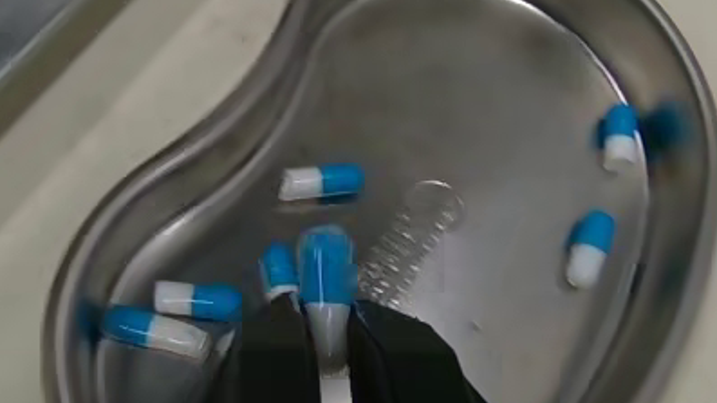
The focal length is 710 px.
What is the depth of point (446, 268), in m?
0.176
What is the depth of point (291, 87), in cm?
17.5
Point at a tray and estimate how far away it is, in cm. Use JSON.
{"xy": [454, 51], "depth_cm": 19.3}
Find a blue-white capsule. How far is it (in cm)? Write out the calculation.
Pixel: (129, 326)
Edges: (104, 319), (208, 344)
Apparent span = sqrt((208 - 104)^2 + (344 - 319)^2) = 107 px
True span ≈ 2.3 cm
Depth = focal length * true span / apparent span = 710 * 2.3 / 107 = 15.3 cm
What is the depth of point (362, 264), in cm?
17.2
